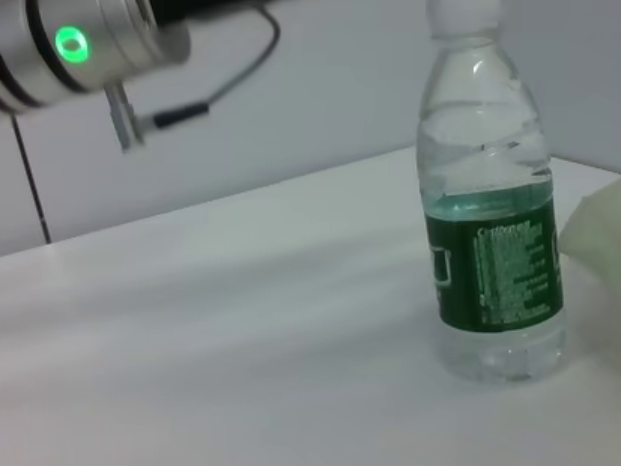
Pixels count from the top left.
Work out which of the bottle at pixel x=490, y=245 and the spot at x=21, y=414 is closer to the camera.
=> the bottle at pixel x=490, y=245
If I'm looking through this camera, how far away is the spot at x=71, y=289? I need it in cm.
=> about 65.5 centimeters
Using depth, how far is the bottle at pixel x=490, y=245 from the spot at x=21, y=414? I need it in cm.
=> about 25.8 centimeters
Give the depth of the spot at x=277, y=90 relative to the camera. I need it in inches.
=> about 31.9 inches
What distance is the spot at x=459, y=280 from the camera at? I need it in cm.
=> about 39.7 centimeters
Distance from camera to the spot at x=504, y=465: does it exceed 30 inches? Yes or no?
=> no
